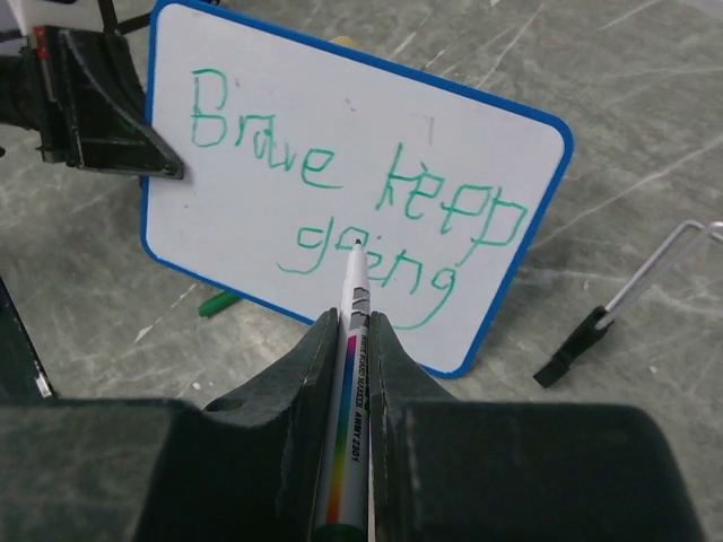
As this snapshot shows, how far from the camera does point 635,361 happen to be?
332 mm

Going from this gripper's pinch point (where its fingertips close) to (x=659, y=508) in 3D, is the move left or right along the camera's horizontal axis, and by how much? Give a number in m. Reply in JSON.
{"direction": "right", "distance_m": 0.025}

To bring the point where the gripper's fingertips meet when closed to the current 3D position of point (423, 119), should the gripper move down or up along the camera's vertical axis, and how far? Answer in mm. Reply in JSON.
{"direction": "up", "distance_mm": 115}

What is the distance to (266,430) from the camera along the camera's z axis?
49 millimetres

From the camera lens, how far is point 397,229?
32.1 cm

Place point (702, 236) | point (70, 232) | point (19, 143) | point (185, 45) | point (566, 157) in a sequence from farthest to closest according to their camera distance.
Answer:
point (19, 143) > point (70, 232) > point (702, 236) > point (185, 45) > point (566, 157)

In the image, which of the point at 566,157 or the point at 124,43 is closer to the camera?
the point at 566,157

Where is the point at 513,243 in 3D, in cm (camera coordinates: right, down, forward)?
(9.7, -1.7, 30.1)

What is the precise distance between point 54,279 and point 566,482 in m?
0.603

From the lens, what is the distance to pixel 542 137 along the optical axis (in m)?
0.270

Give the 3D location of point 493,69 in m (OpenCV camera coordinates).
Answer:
(0.120, -0.194, 0.430)

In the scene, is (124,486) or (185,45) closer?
(124,486)

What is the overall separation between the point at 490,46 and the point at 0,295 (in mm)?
615

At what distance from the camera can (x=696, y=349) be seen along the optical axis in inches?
12.74

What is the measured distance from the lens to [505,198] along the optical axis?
0.291 meters

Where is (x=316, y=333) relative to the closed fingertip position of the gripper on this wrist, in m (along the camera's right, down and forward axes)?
(-0.009, 0.000, -0.026)

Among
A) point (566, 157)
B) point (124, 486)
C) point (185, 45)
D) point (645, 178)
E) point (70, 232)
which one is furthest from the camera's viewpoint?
point (70, 232)

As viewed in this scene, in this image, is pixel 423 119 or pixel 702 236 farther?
pixel 702 236

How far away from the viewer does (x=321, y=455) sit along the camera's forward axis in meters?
0.092

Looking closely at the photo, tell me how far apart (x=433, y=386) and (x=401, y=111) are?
235 mm

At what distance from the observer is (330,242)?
339 millimetres

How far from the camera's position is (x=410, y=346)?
0.356m

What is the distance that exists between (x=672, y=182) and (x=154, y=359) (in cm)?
49.7

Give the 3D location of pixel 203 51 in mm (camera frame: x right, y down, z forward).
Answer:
(-115, -150, 304)

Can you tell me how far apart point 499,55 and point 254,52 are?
0.835 feet

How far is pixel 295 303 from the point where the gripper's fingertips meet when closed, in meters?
0.226

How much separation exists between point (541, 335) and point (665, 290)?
9.9 centimetres
